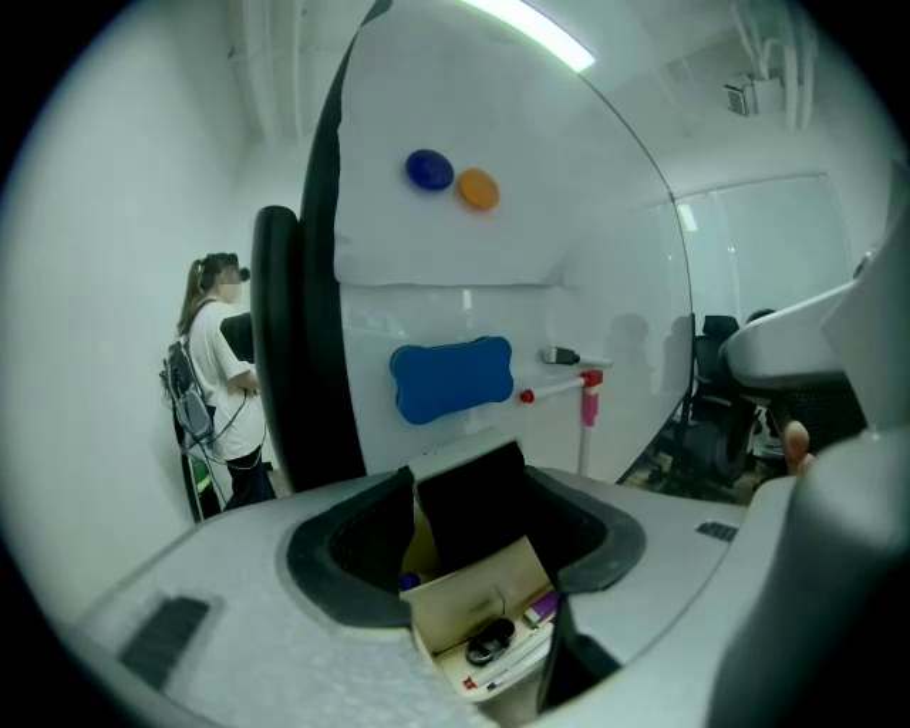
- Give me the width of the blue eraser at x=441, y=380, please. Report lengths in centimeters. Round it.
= 4
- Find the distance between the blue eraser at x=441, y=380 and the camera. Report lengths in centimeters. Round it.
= 11
